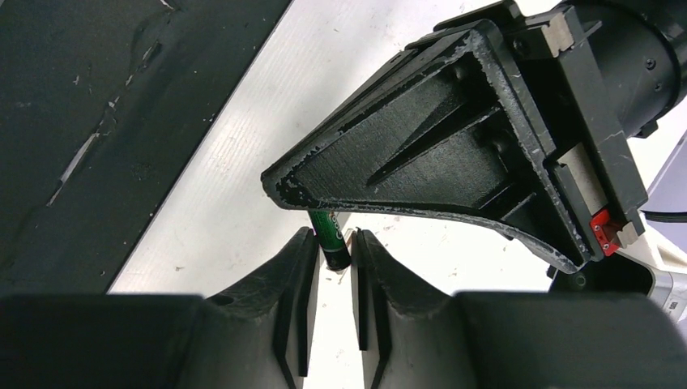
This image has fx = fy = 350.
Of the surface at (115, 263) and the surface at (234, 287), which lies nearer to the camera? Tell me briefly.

Pretty sure it's the surface at (234, 287).

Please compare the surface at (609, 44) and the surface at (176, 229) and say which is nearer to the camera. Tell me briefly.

Looks like the surface at (609, 44).

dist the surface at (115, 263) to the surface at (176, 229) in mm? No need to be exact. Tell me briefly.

They're about 50 mm apart.

